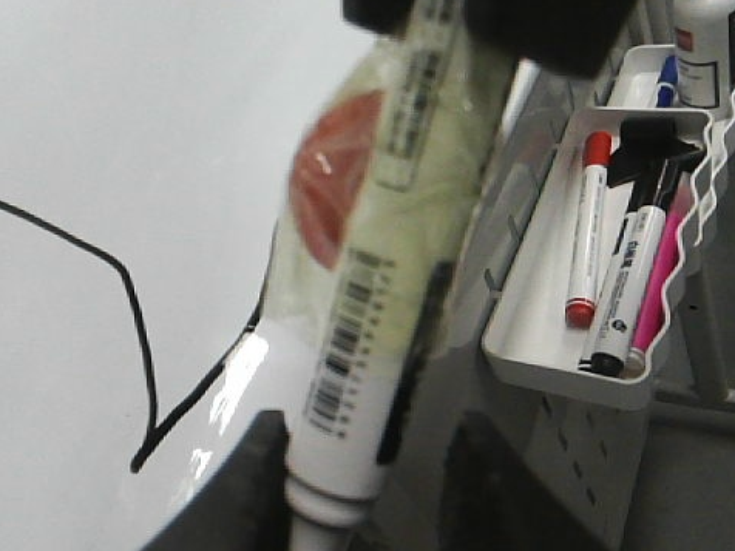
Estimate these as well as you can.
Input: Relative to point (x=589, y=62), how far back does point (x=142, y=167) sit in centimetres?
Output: 15.0 cm
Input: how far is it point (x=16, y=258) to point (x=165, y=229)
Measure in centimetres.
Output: 4.3 cm
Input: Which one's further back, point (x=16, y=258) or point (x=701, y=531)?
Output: point (x=701, y=531)
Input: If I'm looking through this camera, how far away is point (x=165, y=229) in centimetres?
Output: 23.6 cm
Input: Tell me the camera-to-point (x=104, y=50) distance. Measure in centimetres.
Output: 24.9 cm
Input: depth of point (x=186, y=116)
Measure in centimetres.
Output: 25.2 cm
